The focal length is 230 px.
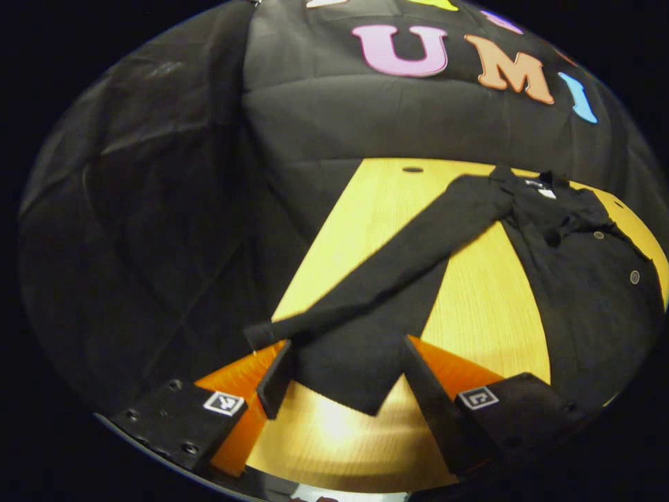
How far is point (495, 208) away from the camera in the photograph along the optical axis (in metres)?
0.261

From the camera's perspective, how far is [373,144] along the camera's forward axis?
2.001 ft

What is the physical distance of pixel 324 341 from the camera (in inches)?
5.94

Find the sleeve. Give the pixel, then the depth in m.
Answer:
(399, 271), 0.199 m

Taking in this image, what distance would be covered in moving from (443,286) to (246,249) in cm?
56.1

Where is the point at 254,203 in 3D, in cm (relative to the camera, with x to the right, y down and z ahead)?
(-27.3, -18.5, 70.3)

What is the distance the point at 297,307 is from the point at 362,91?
0.689 meters

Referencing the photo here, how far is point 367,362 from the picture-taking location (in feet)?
0.433

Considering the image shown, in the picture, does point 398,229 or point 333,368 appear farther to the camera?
point 398,229

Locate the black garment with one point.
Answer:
(566, 279)

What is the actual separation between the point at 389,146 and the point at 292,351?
67.9cm

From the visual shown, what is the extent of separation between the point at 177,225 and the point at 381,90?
677mm

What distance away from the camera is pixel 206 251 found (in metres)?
0.453

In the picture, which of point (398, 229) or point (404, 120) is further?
point (404, 120)

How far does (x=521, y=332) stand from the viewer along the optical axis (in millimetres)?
119

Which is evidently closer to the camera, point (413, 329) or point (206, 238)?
point (413, 329)

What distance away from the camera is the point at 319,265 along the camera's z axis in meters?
0.226

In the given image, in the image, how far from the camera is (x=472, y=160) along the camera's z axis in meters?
0.554

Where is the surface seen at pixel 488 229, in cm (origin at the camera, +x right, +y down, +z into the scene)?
(20.5, -3.3, 24.2)

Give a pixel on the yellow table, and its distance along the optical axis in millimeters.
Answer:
(490, 314), 143 millimeters
